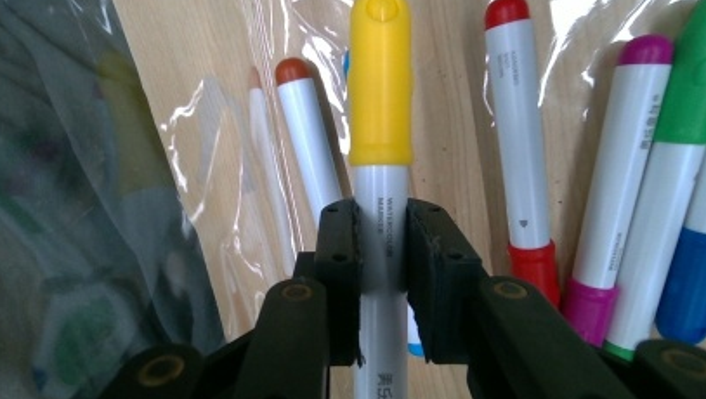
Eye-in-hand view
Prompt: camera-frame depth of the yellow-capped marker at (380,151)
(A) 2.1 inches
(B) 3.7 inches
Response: (B)

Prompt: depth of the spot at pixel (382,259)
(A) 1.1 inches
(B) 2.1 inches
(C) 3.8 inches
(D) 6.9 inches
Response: (C)

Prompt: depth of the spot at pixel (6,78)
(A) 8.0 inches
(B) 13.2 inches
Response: (A)

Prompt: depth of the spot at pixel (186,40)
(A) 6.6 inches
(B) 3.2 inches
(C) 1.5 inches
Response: (A)

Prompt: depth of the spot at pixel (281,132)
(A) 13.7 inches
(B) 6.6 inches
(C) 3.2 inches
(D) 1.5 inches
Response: (B)

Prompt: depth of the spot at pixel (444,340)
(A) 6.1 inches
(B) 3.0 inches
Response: (B)

